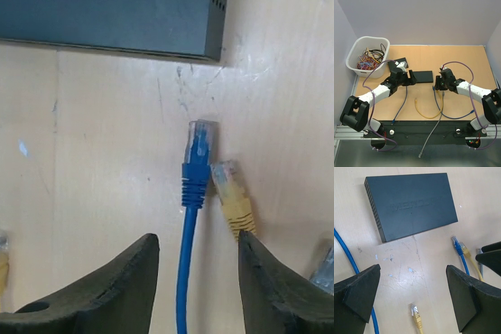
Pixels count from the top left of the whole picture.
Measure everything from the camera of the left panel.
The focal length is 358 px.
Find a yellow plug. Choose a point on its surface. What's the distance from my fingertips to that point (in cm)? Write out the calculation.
Where the fingertips would meet: at (197, 240), depth ≈ 14.9 cm
Yellow plug: at (232, 196), depth ≈ 18.2 cm
Forward = object depth - fingertip depth = 18.2 - 14.9 = 3.3 cm
Right of the fingertips ≈ 1.6 cm
Down from the fingertips ≈ -1.8 cm
Distance = √(forward² + right² + down²) = √(3.3² + 1.6² + (-1.8)²) = 4.1 cm
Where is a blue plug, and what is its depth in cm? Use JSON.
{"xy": [199, 151], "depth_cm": 17.9}
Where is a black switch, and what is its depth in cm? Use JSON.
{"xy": [100, 11], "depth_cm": 16.2}
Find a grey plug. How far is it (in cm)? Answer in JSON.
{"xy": [330, 266], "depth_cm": 17.6}
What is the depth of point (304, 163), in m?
0.18
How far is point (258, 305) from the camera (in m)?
0.09
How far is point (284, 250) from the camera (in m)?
0.19
